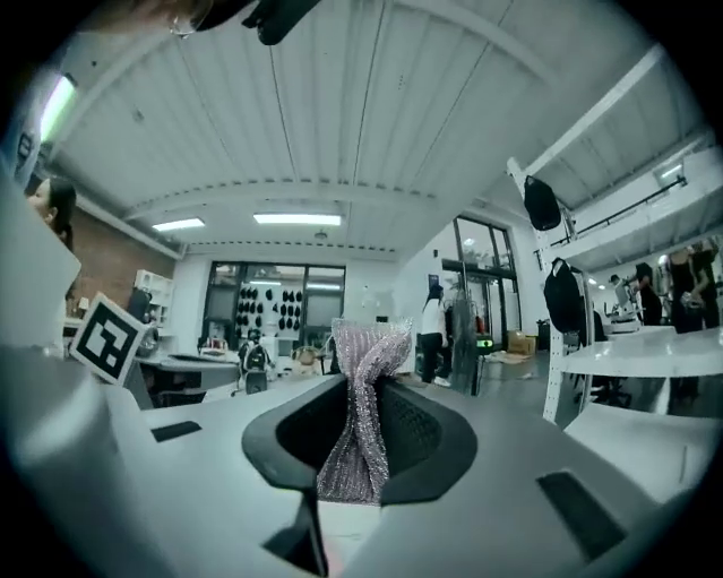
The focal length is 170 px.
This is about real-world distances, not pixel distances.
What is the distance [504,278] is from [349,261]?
4.508 metres

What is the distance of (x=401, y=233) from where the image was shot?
292.1 centimetres

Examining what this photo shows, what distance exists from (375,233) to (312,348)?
7.624 ft

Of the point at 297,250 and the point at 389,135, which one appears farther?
the point at 297,250

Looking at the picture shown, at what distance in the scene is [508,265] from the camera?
4327mm

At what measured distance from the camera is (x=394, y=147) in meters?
1.403

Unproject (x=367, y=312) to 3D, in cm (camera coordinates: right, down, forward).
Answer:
(10.4, 44.1, 313.3)

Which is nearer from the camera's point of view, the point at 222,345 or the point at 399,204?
the point at 399,204

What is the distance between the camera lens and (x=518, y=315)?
3.896 m

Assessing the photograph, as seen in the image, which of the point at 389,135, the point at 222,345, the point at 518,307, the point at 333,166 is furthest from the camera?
the point at 518,307

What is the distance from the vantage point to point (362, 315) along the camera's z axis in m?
3.113

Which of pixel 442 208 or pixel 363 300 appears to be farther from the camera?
pixel 363 300

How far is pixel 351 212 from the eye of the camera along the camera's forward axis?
2436 millimetres

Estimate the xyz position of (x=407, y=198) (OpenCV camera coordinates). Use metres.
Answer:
(0.593, -1.164, 2.007)

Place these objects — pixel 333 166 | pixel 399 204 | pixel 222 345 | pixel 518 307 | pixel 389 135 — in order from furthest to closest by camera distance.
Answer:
pixel 518 307
pixel 222 345
pixel 399 204
pixel 333 166
pixel 389 135

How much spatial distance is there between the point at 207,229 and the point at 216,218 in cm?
58.1

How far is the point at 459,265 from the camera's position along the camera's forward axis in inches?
159.14

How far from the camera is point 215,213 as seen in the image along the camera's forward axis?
2.206m

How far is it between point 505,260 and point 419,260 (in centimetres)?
322.0

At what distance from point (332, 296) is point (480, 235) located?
4.655 metres

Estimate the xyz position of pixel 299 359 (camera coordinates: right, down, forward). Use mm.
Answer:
(-1073, 1207, 2722)

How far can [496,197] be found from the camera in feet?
12.410

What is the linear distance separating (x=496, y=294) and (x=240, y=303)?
21.350 ft
